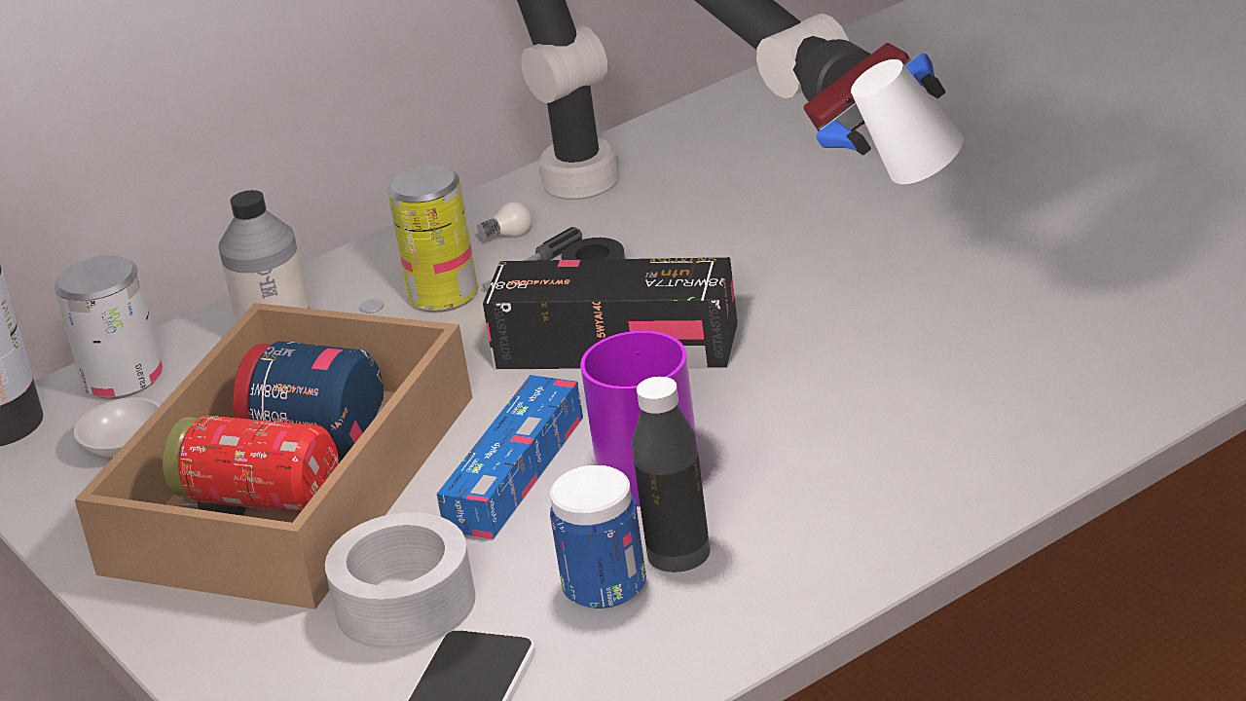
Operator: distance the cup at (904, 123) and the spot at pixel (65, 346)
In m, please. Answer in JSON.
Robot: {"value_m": 1.07}
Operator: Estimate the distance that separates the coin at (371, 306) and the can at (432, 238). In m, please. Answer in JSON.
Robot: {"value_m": 0.11}
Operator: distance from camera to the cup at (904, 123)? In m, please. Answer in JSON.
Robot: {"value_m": 1.99}
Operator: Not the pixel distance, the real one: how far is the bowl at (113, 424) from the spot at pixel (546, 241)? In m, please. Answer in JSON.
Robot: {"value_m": 0.44}
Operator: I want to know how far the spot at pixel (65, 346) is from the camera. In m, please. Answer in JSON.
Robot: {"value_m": 2.66}
